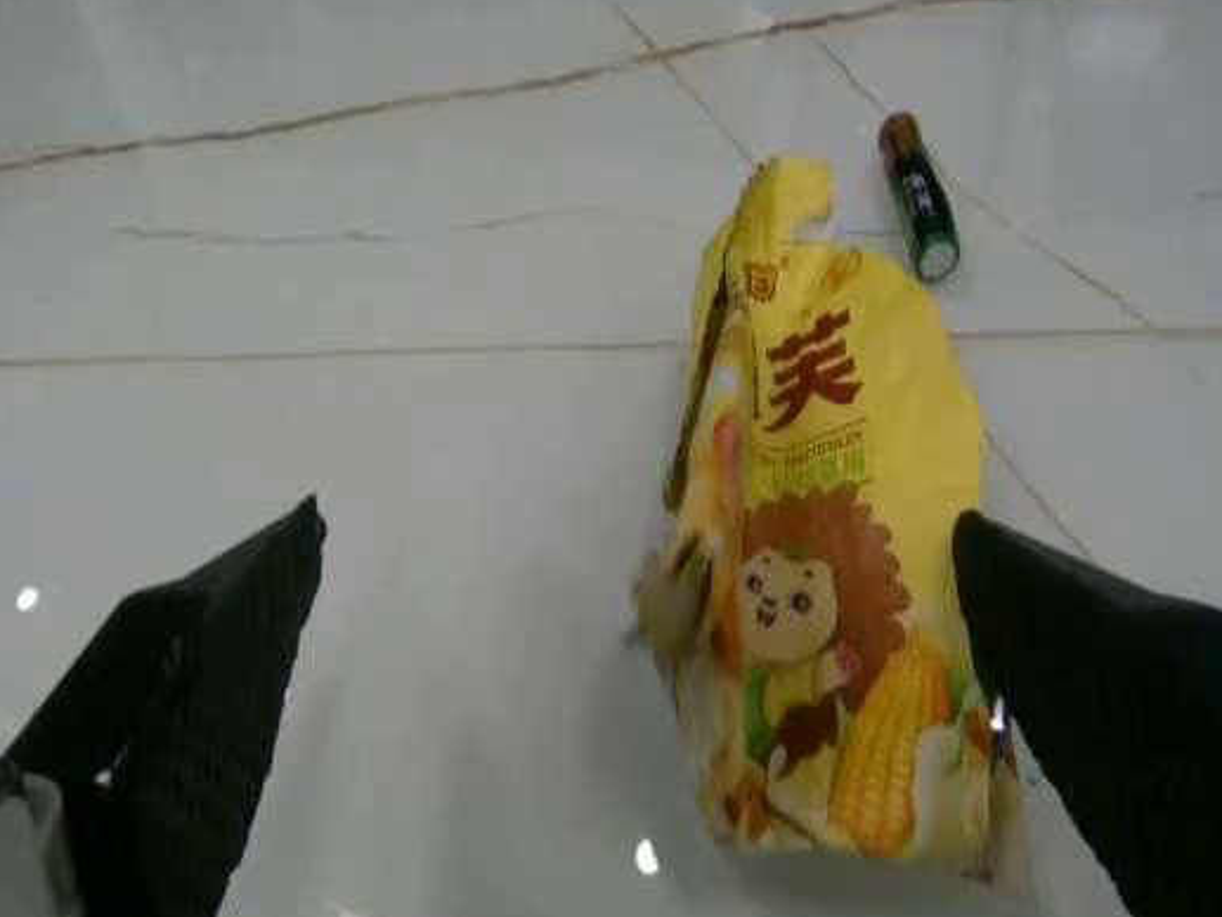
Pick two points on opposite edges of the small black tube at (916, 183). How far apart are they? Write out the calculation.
Actual span: about 4.0 cm
Edge pixels: (898, 115), (942, 277)
Span in pixels = sqrt((942 - 898)^2 + (277 - 115)^2) = 168 px
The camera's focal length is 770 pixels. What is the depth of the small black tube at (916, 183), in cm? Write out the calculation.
Distance = focal length * actual span / span in pixels = 770 * 4.0 / 168 = 18.3 cm
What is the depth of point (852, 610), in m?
0.117
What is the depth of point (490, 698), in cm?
15.0
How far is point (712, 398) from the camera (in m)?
0.133
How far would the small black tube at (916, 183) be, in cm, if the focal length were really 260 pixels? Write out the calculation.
Distance = focal length * actual span / span in pixels = 260 * 4.0 / 168 = 6.2 cm
